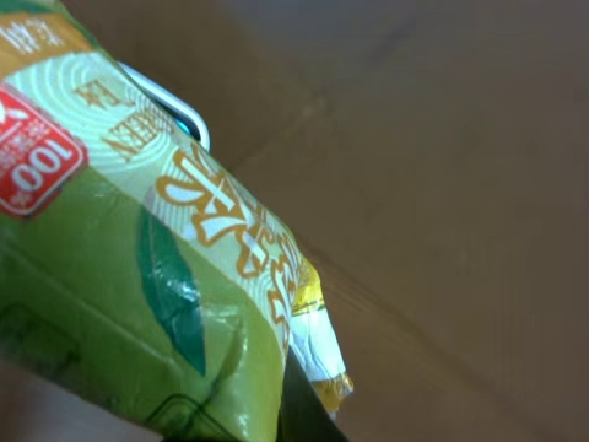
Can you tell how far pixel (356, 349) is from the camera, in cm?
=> That's 40.0 centimetres.
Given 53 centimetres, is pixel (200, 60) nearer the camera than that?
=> Yep.
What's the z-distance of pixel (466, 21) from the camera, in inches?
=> Around 8.8 inches.
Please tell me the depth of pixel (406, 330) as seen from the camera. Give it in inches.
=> Its depth is about 18.3 inches.
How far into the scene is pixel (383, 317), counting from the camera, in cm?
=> Approximately 44.7 centimetres.
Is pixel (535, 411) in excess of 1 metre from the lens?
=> Nope.
